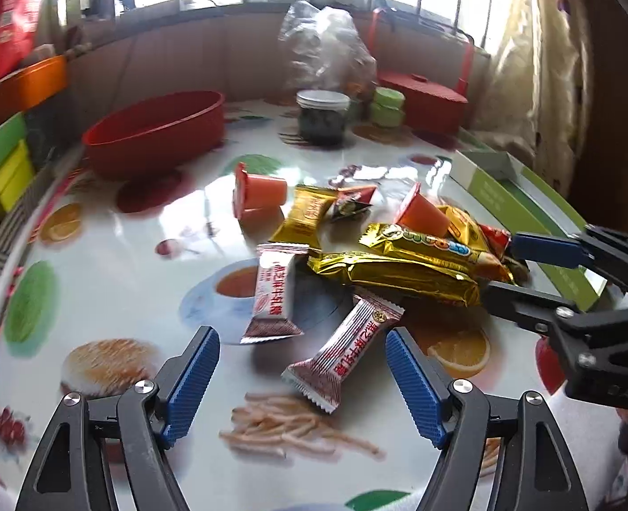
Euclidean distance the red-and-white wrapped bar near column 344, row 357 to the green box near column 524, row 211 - 9.6 inches
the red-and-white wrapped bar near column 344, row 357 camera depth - 5.3 inches
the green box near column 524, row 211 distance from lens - 8.7 inches
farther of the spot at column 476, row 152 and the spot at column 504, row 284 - the spot at column 476, row 152
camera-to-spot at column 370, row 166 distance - 12.1 inches
